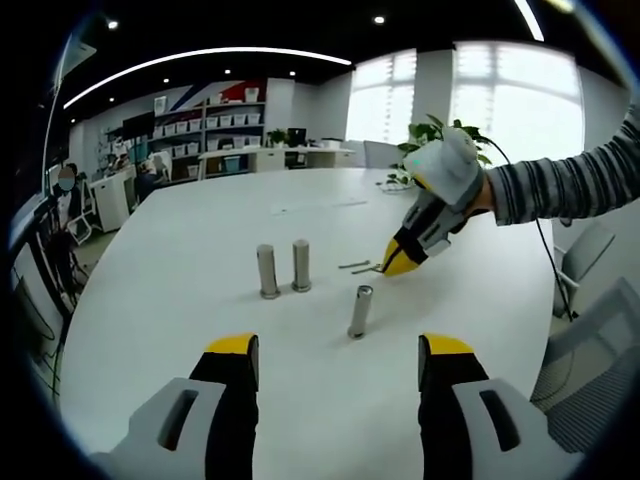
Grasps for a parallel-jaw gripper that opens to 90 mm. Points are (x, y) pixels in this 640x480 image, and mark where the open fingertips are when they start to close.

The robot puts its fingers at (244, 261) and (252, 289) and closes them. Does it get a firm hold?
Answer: No

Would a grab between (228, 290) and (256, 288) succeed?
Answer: No

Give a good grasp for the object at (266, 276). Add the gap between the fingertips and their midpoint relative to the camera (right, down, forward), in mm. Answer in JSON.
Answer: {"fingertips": [[250, 273], [284, 269]], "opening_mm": 40, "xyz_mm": [-77, 30, 238]}

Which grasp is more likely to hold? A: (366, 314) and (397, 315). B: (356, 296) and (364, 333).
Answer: B

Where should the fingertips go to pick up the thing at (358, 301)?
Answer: [[343, 312], [375, 312]]

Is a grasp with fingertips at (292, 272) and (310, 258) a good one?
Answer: Yes

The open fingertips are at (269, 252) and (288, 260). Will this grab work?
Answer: No

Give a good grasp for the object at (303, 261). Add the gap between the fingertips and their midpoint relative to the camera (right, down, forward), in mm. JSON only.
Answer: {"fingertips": [[284, 265], [317, 265]], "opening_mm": 40, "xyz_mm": [-40, 25, 255]}

